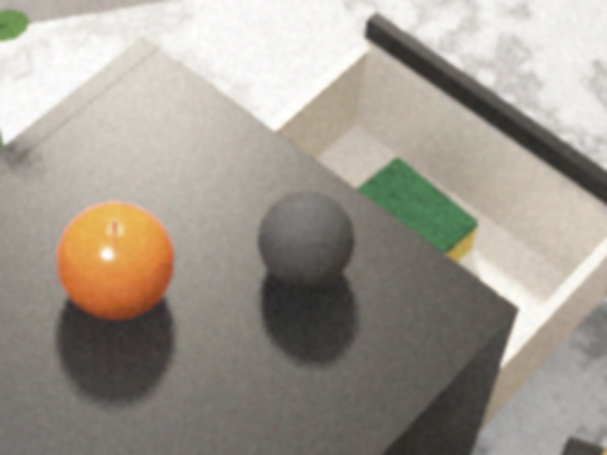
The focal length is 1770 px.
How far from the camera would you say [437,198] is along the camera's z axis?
1.381 m

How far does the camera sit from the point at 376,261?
1.066 meters

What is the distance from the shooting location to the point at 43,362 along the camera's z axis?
3.310 ft

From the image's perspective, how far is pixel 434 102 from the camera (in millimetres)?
1372
